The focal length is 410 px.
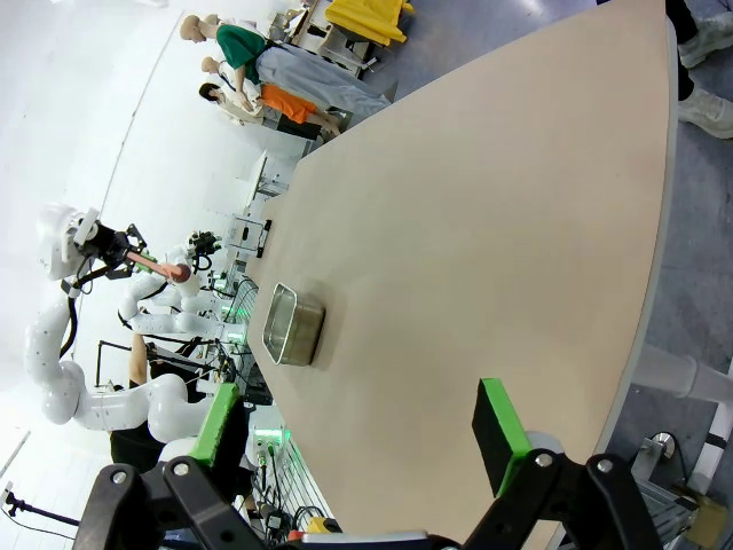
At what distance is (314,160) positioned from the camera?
1.079 meters

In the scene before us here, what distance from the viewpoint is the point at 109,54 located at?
382.1 centimetres

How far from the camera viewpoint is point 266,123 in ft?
15.413

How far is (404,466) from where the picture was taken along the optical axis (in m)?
0.379

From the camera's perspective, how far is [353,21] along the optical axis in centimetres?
291.2

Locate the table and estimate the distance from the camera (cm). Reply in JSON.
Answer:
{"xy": [481, 229], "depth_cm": 37.6}

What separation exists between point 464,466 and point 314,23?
13.780ft

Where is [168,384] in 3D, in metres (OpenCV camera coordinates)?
(-0.551, 0.282, 1.037)

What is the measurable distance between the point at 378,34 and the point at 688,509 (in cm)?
361.4

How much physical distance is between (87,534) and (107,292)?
4.783m

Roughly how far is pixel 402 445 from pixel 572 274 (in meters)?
0.237

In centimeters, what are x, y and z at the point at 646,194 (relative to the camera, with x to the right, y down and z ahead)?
(18.1, -5.7, 22.3)

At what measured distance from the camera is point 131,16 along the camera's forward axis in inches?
152.84

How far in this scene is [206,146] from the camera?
4587 millimetres

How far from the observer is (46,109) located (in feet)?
11.554

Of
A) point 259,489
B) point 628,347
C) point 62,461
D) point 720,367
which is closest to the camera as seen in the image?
point 628,347

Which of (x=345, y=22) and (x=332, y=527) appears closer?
(x=332, y=527)

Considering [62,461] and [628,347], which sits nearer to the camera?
[628,347]
